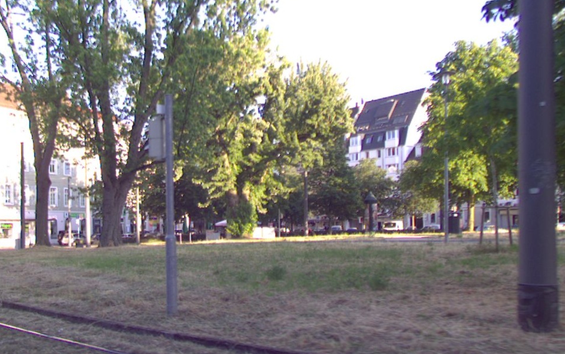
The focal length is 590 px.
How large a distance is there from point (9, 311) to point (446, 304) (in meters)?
7.51

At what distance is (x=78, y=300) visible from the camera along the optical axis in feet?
32.6

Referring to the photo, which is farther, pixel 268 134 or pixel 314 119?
pixel 268 134

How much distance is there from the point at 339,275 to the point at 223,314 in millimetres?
4544

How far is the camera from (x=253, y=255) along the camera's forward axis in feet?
59.6

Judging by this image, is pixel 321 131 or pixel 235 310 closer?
pixel 235 310

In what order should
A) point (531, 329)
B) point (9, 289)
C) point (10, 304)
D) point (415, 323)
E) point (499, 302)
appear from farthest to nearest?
point (9, 289), point (10, 304), point (499, 302), point (415, 323), point (531, 329)

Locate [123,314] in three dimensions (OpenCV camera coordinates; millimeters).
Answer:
(-2442, 2035, 8680)

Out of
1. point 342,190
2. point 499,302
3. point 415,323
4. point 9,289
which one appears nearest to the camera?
point 415,323

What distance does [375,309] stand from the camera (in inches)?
311

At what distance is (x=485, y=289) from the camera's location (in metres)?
9.62

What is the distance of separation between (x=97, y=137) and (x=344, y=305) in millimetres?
19108

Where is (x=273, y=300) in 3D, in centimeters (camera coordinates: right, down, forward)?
(-16, 190, 930)

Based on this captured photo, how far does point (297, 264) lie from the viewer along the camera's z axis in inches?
598

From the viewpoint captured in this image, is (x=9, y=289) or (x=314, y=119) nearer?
(x=9, y=289)

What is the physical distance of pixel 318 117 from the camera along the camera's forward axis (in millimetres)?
49340

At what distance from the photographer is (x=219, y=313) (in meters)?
8.18

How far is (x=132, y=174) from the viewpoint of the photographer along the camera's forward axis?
25.7 meters

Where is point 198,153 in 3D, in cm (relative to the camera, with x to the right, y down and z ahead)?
(-368, -101, 2534)

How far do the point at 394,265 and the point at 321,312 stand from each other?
6390mm

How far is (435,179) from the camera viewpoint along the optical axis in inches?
1784

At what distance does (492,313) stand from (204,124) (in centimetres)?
1882

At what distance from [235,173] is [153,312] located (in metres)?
43.5
